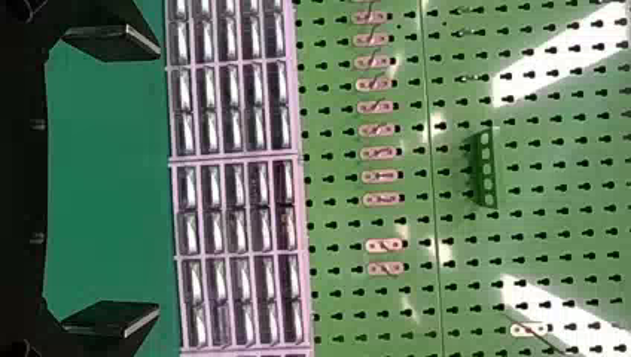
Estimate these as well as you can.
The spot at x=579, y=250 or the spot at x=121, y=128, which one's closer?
spot at x=121, y=128
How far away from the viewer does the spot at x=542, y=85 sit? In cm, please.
68.7
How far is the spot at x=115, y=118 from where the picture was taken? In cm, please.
42.0
